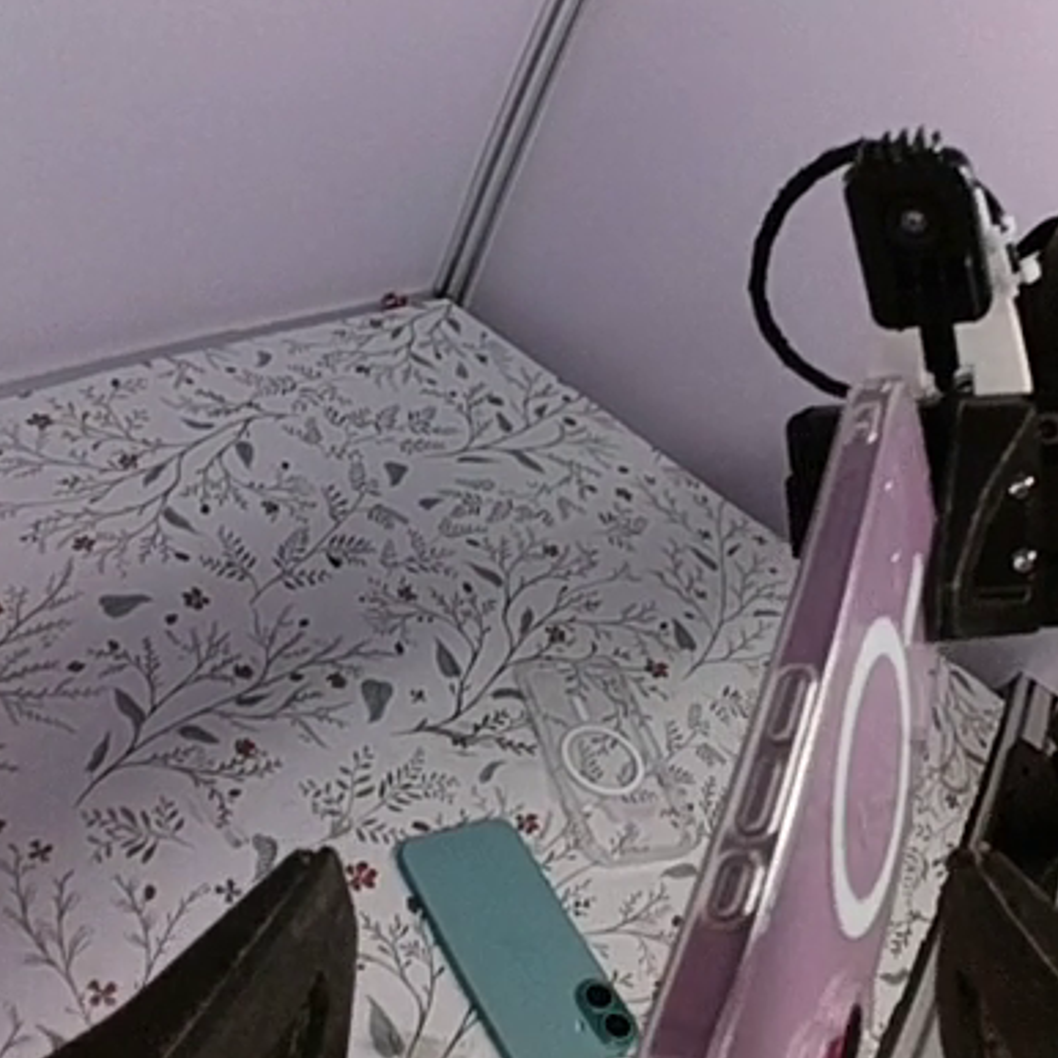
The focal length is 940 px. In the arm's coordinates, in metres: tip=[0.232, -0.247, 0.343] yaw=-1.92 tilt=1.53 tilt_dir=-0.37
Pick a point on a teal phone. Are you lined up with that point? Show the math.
Teal phone: at (535, 985)
Where the gripper would land, going straight down: below the image
Offset right in the image ≈ 0.092 m
Offset up in the image ≈ 0.165 m
Image right, in the arm's axes = (cos(yaw), sin(yaw)) = (cos(-1.92), sin(-1.92)) = (-0.342, -0.940)
Image up, in the arm's axes = (-sin(yaw), cos(yaw)) = (0.940, -0.342)
Move = offset right × image right + offset up × image up = 0.092 × (-0.342, -0.940) + 0.165 × (0.940, -0.342) = (0.124, -0.143) m
New position = tip + move = (0.232, -0.247) + (0.124, -0.143) = (0.356, -0.390) m
Distance to move = √(0.124² + (-0.143)²) = 0.189 m
Lined up (within 0.02 m)? 0.189 ≥ 0.02, so no
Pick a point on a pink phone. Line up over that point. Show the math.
Pink phone: at (768, 990)
Where the gripper would land, going straight down: below the image
Offset right in the image ≈ 0.021 m
Offset up in the image ≈ -0.003 m
Image right, in the arm's axes = (cos(yaw), sin(yaw)) = (cos(-1.92), sin(-1.92)) = (-0.342, -0.940)
Image up, in the arm's axes = (-sin(yaw), cos(yaw)) = (0.940, -0.342)
Move = offset right × image right + offset up × image up = 0.021 × (-0.342, -0.940) + (-0.003) × (0.940, -0.342) = (-0.010, -0.019) m
New position = tip + move = (0.232, -0.247) + (-0.010, -0.019) = (0.222, -0.266) m
Distance to move = √((-0.010)² + (-0.019)²) = 0.021 m
Lined up before moving (within 0.02 m)? 0.021 ≥ 0.02, so no
